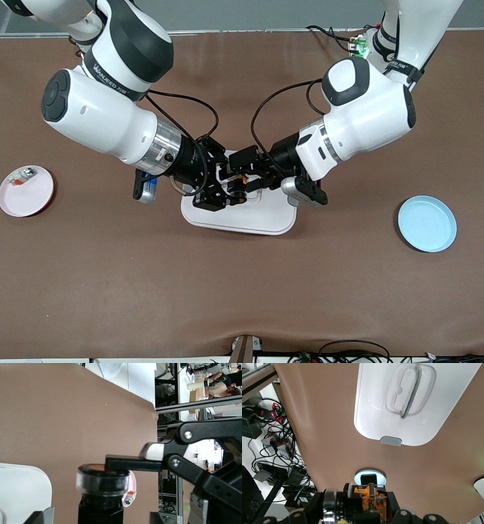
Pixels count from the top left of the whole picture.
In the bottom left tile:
move needed by the fingertips to reach the switch located at (99, 514), gripper frame
1. 0.005 m to the right / 0.027 m down / 0.043 m back
2. 0.005 m to the right / 0.027 m up / 0.043 m back
Answer: 2.
